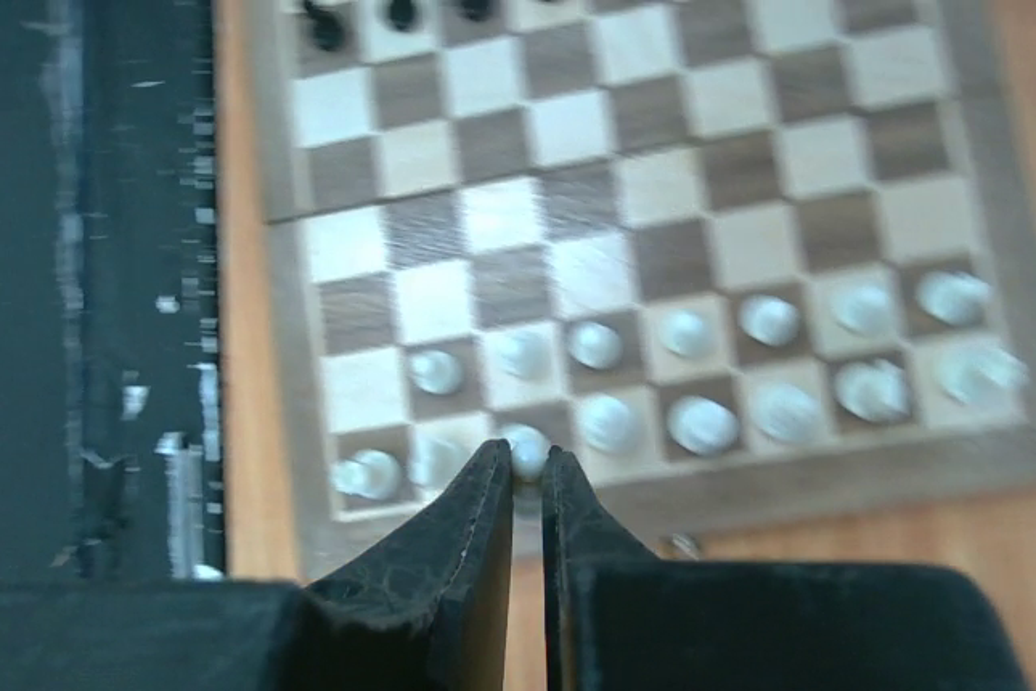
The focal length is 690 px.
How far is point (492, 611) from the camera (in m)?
0.11
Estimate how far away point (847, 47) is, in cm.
25.8
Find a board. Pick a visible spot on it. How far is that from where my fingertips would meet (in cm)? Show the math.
Where the fingertips would meet: pixel (529, 465), depth: about 14.9 cm
Board: pixel (612, 161), depth: about 26.3 cm
Forward = object depth - fingertip depth = 26.3 - 14.9 = 11.4 cm
Right of the fingertips: about 2.7 cm
Down from the fingertips: about -10.2 cm
Distance = sqrt(forward^2 + right^2 + down^2) = sqrt(11.4^2 + 2.7^2 + (-10.2)^2) = 15.5 cm
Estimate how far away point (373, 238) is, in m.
0.27
